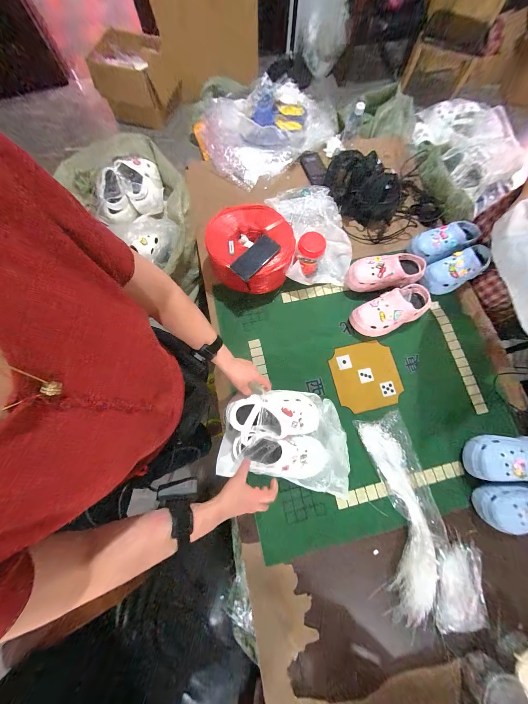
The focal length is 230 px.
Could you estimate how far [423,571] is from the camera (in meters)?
0.599

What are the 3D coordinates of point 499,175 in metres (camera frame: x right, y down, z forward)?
(0.915, -0.687, 0.887)

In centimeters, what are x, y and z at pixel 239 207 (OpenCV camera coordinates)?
(-8.2, -48.2, 76.3)

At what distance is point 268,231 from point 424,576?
1071 millimetres

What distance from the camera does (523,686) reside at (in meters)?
0.533

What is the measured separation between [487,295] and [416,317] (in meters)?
0.385

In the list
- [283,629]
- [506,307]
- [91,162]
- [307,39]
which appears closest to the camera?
[283,629]

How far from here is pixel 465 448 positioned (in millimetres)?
708

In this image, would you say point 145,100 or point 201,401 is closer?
point 201,401

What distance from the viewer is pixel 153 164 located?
809 mm

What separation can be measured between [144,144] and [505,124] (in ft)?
4.418

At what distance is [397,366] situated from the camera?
0.782m

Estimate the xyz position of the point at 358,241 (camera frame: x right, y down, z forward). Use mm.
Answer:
(378, -441, 912)

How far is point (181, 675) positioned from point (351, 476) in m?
0.955

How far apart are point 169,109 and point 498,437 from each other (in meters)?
2.890

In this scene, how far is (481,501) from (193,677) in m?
1.138

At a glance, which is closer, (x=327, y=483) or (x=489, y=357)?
(x=327, y=483)

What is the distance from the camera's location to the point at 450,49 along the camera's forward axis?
155.9cm

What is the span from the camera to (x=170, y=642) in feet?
2.733

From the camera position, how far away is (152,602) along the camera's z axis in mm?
836

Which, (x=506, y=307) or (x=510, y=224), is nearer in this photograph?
(x=510, y=224)

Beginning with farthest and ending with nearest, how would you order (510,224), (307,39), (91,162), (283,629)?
(307,39) > (91,162) > (283,629) > (510,224)

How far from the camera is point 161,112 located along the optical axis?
187.8 centimetres
